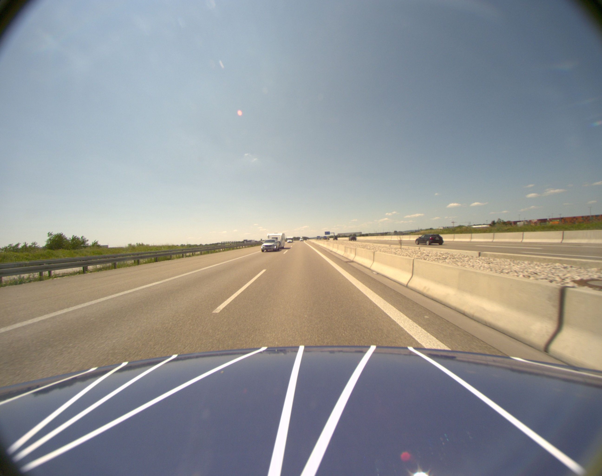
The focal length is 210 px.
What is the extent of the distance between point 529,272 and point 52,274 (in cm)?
2063

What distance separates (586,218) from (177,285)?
3588 centimetres

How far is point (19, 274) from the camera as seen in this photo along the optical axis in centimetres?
939

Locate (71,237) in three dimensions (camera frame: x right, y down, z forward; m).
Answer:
(-83.65, -1.16, 76.69)

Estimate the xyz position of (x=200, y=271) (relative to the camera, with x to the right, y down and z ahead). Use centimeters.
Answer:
(-562, 173, 1166)

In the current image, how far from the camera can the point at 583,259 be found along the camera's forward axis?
10219 millimetres

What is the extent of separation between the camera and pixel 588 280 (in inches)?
153

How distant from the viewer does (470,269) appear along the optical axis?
5.52m

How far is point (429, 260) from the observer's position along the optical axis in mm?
7204

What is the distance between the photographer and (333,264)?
495 inches

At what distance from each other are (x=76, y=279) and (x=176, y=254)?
9.90 m

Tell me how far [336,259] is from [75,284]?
13.5m

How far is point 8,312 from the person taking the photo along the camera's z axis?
561cm

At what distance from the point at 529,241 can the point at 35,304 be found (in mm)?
35839

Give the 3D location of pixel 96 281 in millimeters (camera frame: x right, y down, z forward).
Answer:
(-9669, 1927, 9939)

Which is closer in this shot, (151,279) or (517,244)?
(151,279)

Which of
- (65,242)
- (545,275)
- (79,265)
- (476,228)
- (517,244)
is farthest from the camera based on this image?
(65,242)

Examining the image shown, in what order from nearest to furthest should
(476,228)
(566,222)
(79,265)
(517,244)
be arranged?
(79,265) < (517,244) < (566,222) < (476,228)

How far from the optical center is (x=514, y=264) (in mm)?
5510

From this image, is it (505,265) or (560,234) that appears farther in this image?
(560,234)

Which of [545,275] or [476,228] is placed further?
[476,228]

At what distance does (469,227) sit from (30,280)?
49.7 meters

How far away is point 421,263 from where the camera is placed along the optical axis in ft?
22.0
